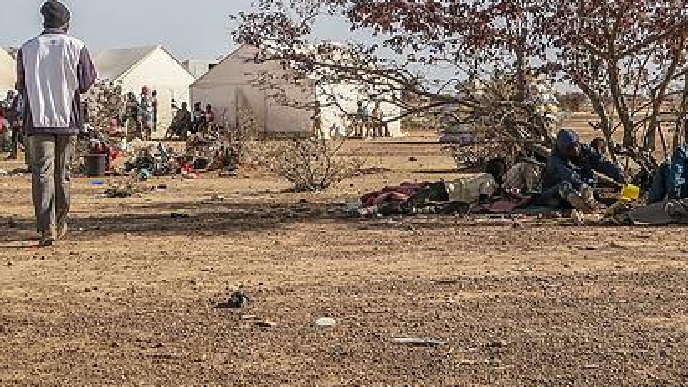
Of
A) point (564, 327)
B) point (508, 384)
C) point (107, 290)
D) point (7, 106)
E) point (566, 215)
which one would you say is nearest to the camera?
point (508, 384)

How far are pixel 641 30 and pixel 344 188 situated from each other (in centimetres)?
683

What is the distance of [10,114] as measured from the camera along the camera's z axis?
3152cm

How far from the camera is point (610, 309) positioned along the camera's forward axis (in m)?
7.76

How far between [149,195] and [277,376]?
13.2 m

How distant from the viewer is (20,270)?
9688 mm

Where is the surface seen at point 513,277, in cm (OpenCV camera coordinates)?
(116, 57, 923)

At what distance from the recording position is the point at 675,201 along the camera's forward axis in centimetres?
1296

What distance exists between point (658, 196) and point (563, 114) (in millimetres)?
3347

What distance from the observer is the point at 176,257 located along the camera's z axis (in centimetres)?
1067

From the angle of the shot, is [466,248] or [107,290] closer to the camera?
[107,290]

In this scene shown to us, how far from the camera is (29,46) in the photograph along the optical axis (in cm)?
1110

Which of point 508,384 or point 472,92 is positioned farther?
point 472,92

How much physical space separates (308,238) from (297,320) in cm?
475

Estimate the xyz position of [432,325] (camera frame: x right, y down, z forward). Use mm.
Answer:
(476, 707, 7230)

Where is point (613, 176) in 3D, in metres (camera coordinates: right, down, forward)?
(3.00, -0.19, 14.92)

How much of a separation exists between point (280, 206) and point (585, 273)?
24.3 ft

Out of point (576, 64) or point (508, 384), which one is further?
point (576, 64)

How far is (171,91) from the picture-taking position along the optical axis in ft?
178

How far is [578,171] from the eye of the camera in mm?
14390

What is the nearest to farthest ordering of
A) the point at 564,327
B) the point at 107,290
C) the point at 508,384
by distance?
the point at 508,384 < the point at 564,327 < the point at 107,290

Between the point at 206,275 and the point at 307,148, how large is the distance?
34.4 feet

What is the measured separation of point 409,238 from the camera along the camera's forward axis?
12.0m
